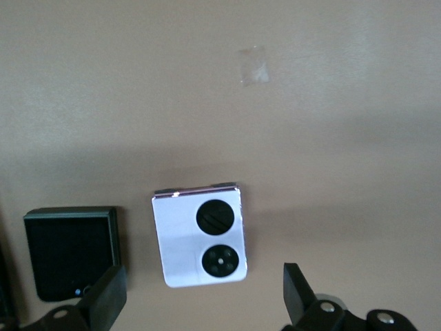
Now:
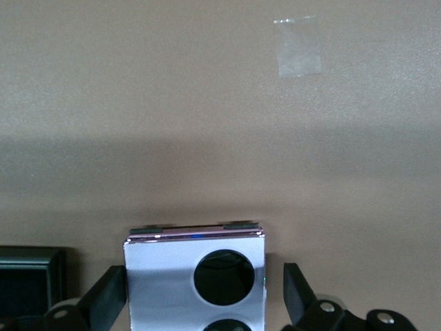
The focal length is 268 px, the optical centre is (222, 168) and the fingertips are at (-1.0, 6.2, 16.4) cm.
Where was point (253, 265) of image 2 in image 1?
[232, 208]
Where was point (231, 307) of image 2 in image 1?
[221, 236]
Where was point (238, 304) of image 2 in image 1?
[225, 234]
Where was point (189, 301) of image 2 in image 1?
[194, 233]
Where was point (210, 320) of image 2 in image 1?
[209, 246]
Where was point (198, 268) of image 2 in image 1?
[198, 212]
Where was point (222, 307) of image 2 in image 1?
[215, 237]
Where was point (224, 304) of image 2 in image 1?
[216, 234]
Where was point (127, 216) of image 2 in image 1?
[152, 183]
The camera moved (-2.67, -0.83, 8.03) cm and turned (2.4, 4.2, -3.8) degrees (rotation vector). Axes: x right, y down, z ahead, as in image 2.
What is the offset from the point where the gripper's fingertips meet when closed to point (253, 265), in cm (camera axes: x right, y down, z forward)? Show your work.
Match in image 1: (232, 208)
Lens distortion: small
Corrected for the turn = (232, 208) rotated by (-2.4, -4.2, 3.8) degrees = (209, 219)
Disparity in y = 219 - 265 = -46 px
Pixels from centre = 219 - 168 = 51 px
Depth = (focal length * move down - pixels from centre * move ahead) / disparity = (268 * (-0.83) - 51 * 8.03) / (-46) = (-222.44 - 409.53) / (-46) = -631.97 / (-46) = 13.7 cm
Right of the camera = (x - centre x) * depth / focal length = (253 - 222) * 13.7 / 268 = 1.6 cm
Down from the camera = (y - centre y) * depth / focal length = (265 - 168) * 13.7 / 268 = 5.0 cm
From the fingertips = (right, down, depth) - fingertips = (1.6, 5.0, 13.7) - (-1.0, 6.2, 16.4) = (2.6, -1.2, -2.7) cm
If I closed now, would that point be between the fingertips? maybe
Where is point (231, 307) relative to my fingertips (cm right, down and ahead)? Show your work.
Match in image 1: (221, 236)
Lens distortion: small
Corrected for the turn = (221, 236) rotated by (-2.4, -4.2, 3.8) degrees = (196, 247)
Disparity in y = 247 - 307 = -60 px
Pixels from centre = 247 - 168 = 79 px
Depth = (focal length * move down - pixels from centre * move ahead) / disparity = (268 * (-0.83) - 79 * 8.03) / (-60) = (-222.44 - 634.37) / (-60) = -856.81 / (-60) = 14.3 cm
Right of the camera = (x - centre x) * depth / focal length = (231 - 222) * 14.3 / 268 = 0.5 cm
Down from the camera = (y - centre y) * depth / focal length = (307 - 168) * 14.3 / 268 = 7.4 cm
From the fingertips = (right, down, depth) - fingertips = (0.5, 7.4, 14.3) - (-1.0, 6.2, 16.4) = (1.5, 1.2, -2.1) cm
If I closed now, would that point be between the fingertips? maybe
